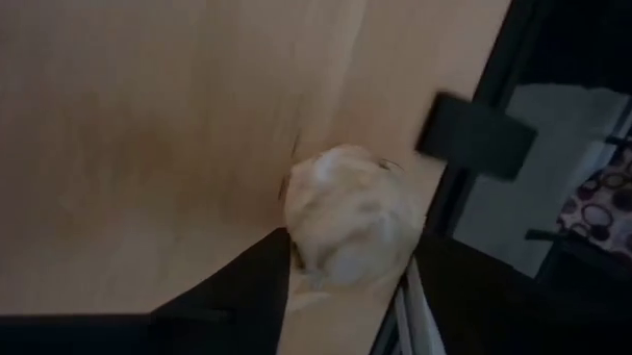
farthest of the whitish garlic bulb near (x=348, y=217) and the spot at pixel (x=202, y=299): whitish garlic bulb near (x=348, y=217)
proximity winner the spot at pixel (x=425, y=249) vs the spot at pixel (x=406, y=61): spot at pixel (x=425, y=249)
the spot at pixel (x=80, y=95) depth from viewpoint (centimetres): 8.9
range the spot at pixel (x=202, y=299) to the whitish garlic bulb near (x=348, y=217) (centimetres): 4.7
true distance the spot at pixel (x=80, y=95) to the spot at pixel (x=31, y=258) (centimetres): 5.1
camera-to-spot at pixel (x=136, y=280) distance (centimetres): 11.3
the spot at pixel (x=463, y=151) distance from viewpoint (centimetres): 13.8
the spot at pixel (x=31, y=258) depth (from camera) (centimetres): 9.9
